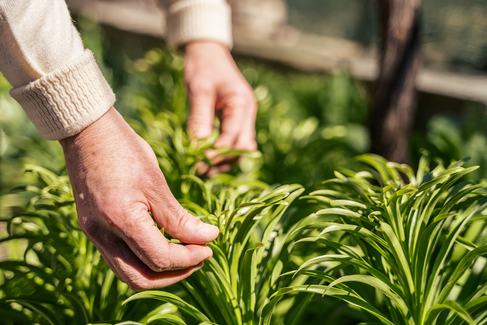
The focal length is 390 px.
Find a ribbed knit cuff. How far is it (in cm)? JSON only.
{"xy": [66, 98], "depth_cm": 34.5}
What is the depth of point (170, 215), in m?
0.354
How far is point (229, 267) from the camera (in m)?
0.404
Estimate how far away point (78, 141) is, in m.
0.354
